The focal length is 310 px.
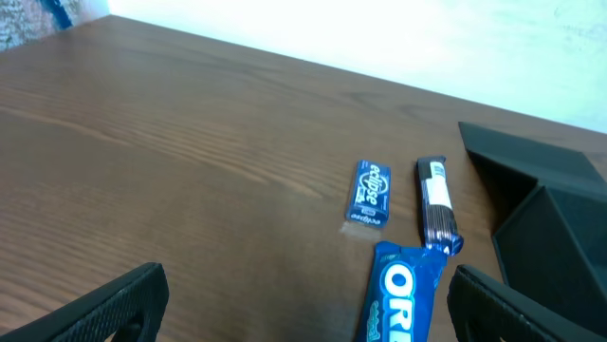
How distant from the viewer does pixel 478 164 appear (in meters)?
0.420

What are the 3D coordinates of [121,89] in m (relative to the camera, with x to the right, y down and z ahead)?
(-0.255, -0.113, 0.422)

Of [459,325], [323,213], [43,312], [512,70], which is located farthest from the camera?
[512,70]

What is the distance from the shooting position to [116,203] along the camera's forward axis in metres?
0.281

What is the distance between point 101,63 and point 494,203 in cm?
58.4

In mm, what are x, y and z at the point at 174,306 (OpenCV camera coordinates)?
(-96, 98, 222)

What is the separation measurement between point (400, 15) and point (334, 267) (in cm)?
48.1

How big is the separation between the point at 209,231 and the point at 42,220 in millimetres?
138

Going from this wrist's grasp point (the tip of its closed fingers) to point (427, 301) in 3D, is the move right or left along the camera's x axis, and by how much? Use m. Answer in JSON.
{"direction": "right", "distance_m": 0.087}

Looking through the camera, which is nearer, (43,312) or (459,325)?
(459,325)

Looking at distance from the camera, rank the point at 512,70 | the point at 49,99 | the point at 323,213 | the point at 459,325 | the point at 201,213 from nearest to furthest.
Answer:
the point at 459,325 < the point at 201,213 < the point at 323,213 < the point at 49,99 < the point at 512,70

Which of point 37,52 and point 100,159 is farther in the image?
point 37,52

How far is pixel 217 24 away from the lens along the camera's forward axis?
614 mm

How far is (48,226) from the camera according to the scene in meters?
0.254

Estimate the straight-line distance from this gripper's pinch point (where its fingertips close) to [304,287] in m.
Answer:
0.165

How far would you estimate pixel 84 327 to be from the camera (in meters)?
0.062

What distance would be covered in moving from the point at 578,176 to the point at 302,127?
15.74 inches

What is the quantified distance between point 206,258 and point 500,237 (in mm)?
287

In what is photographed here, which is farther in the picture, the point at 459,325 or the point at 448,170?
the point at 448,170

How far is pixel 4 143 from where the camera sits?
314 millimetres

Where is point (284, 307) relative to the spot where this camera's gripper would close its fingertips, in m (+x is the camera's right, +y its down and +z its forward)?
(-0.016, 0.069, 0.139)

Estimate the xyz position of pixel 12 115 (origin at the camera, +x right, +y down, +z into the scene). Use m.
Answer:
(-0.335, -0.064, 0.348)

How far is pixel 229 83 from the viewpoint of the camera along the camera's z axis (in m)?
0.480

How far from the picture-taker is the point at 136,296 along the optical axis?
79 mm

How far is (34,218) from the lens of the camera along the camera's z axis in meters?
0.258

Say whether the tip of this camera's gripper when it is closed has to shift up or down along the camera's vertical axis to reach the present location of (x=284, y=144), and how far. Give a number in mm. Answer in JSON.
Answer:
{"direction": "up", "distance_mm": 67}

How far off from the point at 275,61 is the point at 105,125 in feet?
1.031
